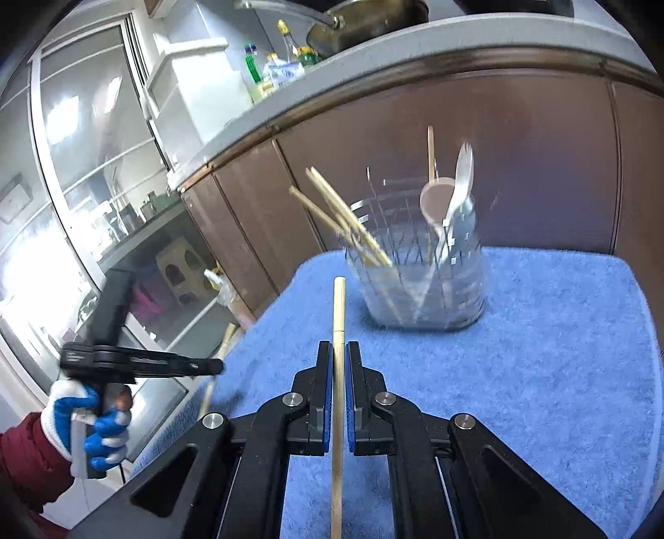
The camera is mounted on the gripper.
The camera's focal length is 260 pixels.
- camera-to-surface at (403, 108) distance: 28.2 centimetres
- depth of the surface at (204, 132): 50.4 centimetres
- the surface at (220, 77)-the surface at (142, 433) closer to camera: the surface at (220, 77)
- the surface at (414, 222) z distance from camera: 26.1 centimetres
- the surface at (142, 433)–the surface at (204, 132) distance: 123.7 centimetres
